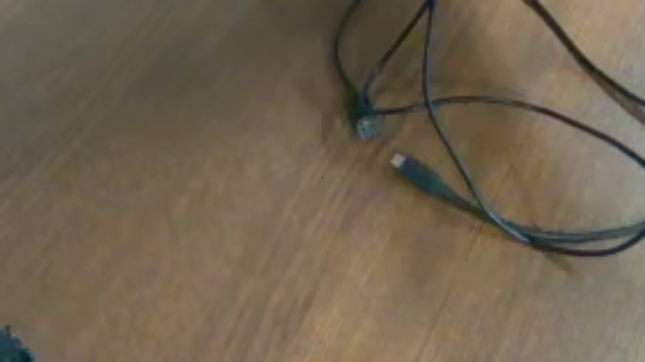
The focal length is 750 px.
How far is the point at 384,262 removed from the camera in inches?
16.07

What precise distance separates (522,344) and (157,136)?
0.241 meters

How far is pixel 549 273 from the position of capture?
15.70 inches

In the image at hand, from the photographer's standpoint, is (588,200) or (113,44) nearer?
(588,200)

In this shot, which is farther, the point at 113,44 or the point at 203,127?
the point at 113,44

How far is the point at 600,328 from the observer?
0.382 meters

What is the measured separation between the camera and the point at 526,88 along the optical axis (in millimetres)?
461

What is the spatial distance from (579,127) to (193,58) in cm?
24.7

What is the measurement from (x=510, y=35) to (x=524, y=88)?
4.4cm

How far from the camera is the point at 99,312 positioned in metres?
0.403

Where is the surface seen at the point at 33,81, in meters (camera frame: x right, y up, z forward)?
(-0.180, 0.063, 0.482)

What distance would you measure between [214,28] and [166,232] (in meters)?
0.148

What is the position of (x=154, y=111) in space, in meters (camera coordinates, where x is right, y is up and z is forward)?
(-0.101, 0.043, 0.465)

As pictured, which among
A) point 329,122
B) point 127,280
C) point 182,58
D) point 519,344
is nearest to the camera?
point 519,344

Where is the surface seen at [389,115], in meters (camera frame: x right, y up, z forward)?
(0.042, 0.041, 0.456)

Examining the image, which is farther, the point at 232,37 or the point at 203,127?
the point at 232,37

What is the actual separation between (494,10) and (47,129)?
0.296 metres

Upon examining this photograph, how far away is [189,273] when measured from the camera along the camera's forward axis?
41.1 cm

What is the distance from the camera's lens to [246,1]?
0.508 m

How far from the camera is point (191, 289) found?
0.406 meters

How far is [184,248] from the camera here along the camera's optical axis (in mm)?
419

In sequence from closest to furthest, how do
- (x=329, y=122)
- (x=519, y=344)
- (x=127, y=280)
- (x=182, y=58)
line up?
(x=519, y=344) → (x=127, y=280) → (x=329, y=122) → (x=182, y=58)

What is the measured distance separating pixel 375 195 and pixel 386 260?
4.0 cm
